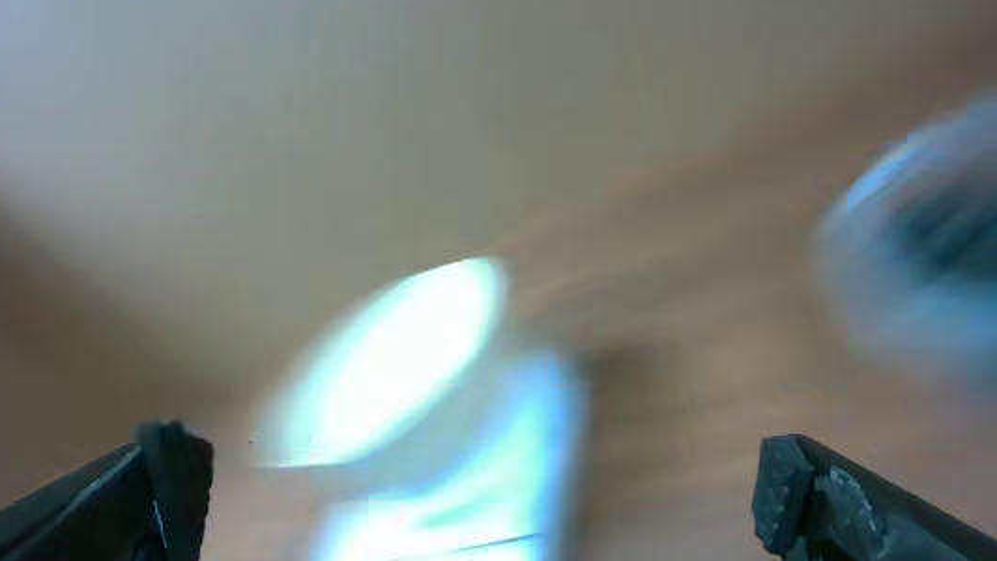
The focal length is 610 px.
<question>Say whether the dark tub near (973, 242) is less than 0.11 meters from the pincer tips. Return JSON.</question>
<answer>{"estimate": false}</answer>
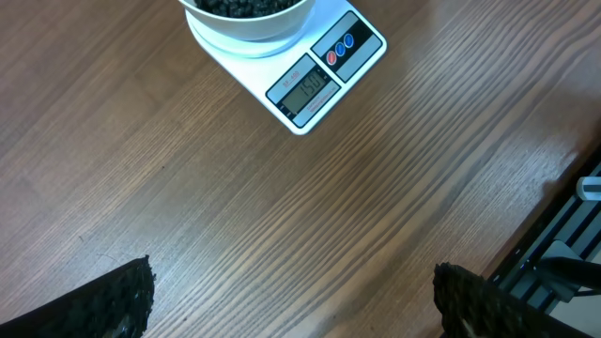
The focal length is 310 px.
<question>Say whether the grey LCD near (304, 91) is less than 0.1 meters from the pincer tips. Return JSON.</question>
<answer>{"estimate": false}</answer>
